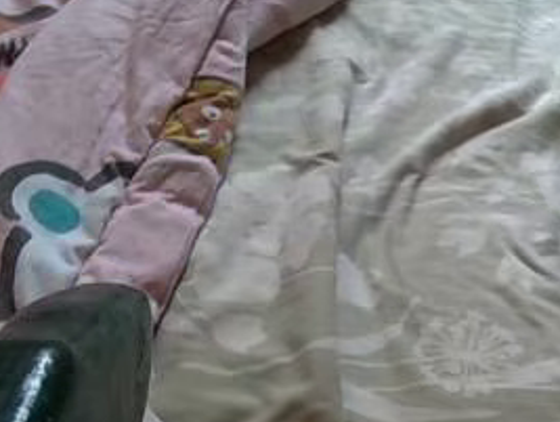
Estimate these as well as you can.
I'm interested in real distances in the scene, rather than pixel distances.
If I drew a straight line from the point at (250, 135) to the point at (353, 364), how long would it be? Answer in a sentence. It comes to 19.0 cm.
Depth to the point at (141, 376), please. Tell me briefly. 10.0 cm or so.
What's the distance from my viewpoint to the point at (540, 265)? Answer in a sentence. The depth is 49.4 cm.
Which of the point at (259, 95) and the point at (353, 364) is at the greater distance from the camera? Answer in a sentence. The point at (259, 95) is further away.
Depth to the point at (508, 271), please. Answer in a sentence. That's 49.0 cm.
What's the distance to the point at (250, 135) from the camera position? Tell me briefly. Maybe 56.4 cm.
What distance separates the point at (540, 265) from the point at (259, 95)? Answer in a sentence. The distance is about 22.8 cm.
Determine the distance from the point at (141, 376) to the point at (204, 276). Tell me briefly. Best guess: 37.4 cm.
